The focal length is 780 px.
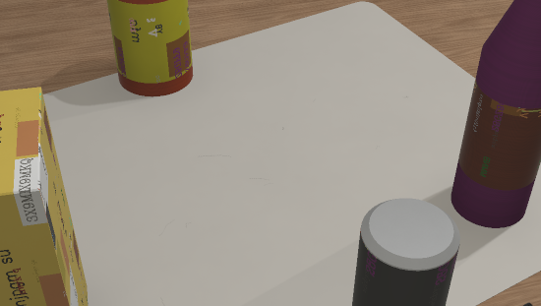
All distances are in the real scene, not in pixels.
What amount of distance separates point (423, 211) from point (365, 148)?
255mm

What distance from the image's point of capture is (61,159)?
0.660 metres

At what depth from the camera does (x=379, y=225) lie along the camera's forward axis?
41.2cm

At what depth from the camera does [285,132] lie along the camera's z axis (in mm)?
690

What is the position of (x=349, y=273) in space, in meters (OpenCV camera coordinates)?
(0.057, 0.087, 0.564)

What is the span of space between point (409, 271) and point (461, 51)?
0.449 meters

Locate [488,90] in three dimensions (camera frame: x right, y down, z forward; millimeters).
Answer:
(150, -43, 534)

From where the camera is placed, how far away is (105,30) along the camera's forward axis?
81.9 cm

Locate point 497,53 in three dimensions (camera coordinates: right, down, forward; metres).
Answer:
(0.151, -0.066, 0.519)

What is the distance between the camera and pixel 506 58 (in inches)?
20.23

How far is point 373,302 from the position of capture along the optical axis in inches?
16.62

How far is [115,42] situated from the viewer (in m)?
0.711

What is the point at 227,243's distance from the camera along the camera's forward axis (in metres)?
0.586

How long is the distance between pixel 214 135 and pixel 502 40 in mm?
271

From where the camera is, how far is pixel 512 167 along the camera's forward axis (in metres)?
0.559
